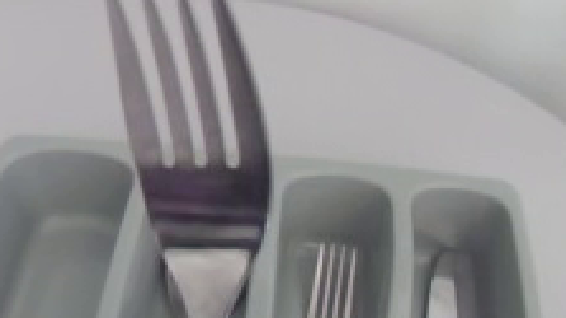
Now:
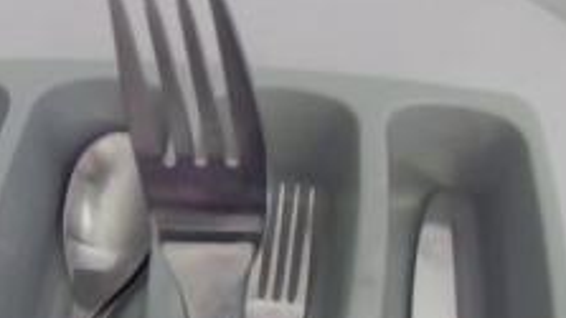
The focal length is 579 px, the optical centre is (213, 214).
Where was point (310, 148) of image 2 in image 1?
[354, 220]
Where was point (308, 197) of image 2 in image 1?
[351, 255]
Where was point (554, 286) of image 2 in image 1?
[528, 315]
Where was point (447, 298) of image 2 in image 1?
out of view
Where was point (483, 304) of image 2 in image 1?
out of view
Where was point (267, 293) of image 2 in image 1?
out of view
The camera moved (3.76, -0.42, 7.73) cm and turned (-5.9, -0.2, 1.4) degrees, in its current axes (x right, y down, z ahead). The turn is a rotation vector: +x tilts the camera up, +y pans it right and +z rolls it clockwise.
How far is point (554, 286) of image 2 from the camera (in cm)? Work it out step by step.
Same point in image 1: (528, 315)
Lens distortion: too large to triangulate
Estimated depth: about 16.2 cm
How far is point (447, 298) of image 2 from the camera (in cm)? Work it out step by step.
Same point in image 1: out of view, so can't triangulate
Estimated depth: about 21.6 cm
